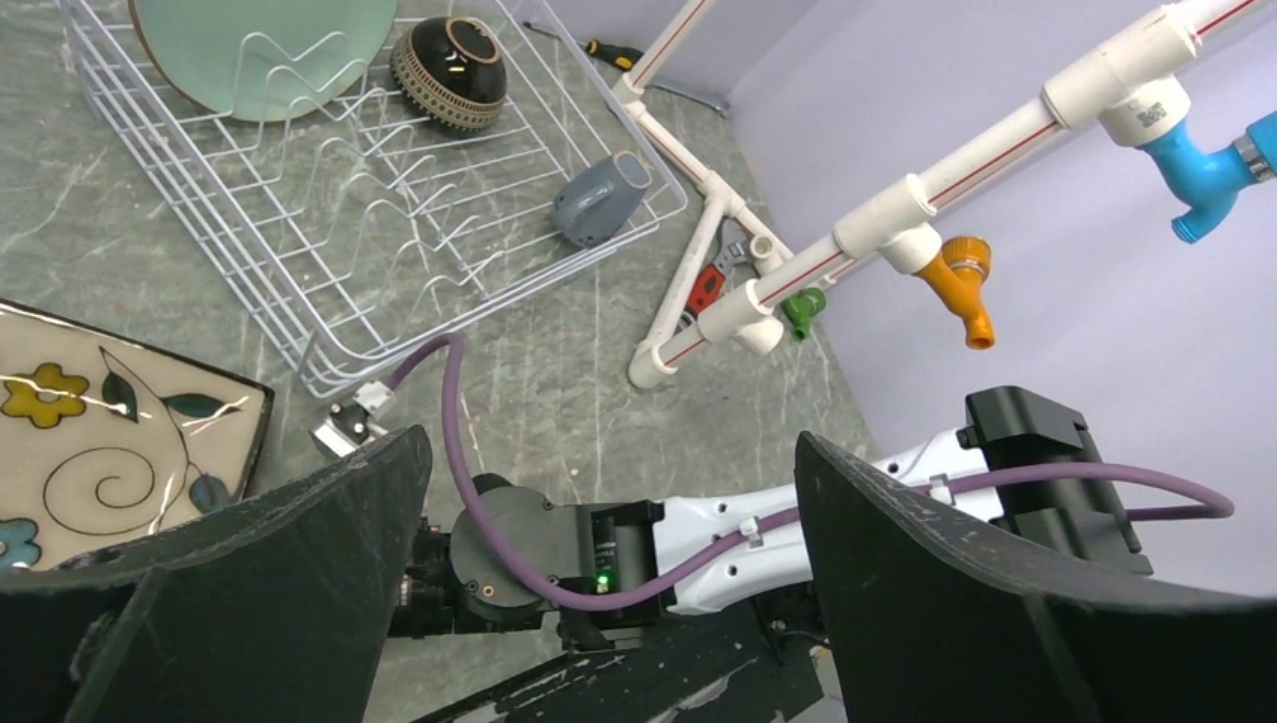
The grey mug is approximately 6.4 cm in width.
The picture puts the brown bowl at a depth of 58.4 cm.
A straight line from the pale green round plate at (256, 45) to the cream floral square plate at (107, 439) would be 29.4 cm long.
